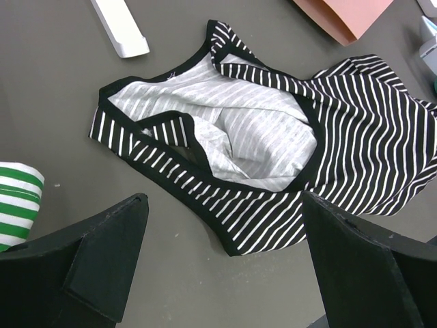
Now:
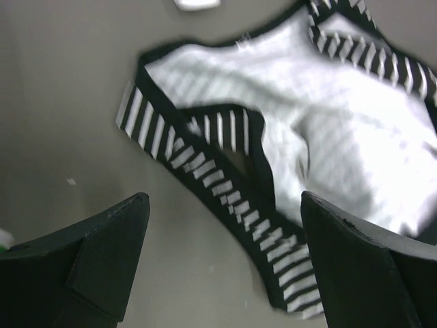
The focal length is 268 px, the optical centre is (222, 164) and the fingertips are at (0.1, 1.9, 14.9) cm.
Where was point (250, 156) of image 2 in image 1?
[189, 146]
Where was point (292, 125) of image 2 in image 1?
[213, 121]
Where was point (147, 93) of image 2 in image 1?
[110, 114]
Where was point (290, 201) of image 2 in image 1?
[222, 170]
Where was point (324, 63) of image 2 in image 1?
[226, 80]
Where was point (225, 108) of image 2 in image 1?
[166, 117]
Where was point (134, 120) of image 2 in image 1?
[102, 132]
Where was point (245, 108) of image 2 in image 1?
[180, 115]
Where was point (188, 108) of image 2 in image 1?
[140, 120]
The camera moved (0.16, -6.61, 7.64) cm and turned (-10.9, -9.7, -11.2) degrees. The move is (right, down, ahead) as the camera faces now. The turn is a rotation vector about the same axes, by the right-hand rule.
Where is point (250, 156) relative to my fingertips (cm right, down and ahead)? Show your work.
Same point in image 1: (189, 146)
Lens distortion: small
Without the rotation = (189, 146) rotated by (10.9, 9.7, 11.2) degrees = (243, 92)
Shift in y = 92 - 156 = -64 px
Pixels from centre = 92 - 164 = -72 px
Depth = (focal length × move down - pixels from centre × move ahead) / shift = (268 × (-6.61) - (-72) × 7.64) / (-64) = (-1771.48 - (-550.08)) / (-64) = -1221.4 / (-64) = 19.1 cm
Right of the camera = (x - centre x) × depth / focal length = (250 - 222) × 19.1 / 268 = 2.0 cm
Down from the camera = (y - centre y) × depth / focal length = (156 - 164) × 19.1 / 268 = -0.6 cm
From the fingertips = (right, down, depth) - fingertips = (2.0, -0.6, 19.1) - (0.1, 1.9, 14.9) = (1.9, -2.5, 4.2) cm
Would the fingertips close on that exact spot? no
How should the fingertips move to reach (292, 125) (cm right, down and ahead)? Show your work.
Same point in image 1: (213, 121)
Lens distortion: small
Without the rotation = (213, 121) rotated by (10.9, 9.7, 11.2) degrees = (273, 69)
Shift in y = 69 - 125 = -56 px
Pixels from centre = 69 - 164 = -95 px
Depth = (focal length × move down - pixels from centre × move ahead) / shift = (268 × (-6.61) - (-95) × 7.64) / (-56) = (-1771.48 - (-725.8)) / (-56) = -1045.68 / (-56) = 18.7 cm
Right of the camera = (x - centre x) × depth / focal length = (292 - 222) × 18.7 / 268 = 4.9 cm
Down from the camera = (y - centre y) × depth / focal length = (125 - 164) × 18.7 / 268 = -2.7 cm
From the fingertips = (right, down, depth) - fingertips = (4.9, -2.7, 18.7) - (0.1, 1.9, 14.9) = (4.8, -4.6, 3.8) cm
Would the fingertips close on that exact spot? no
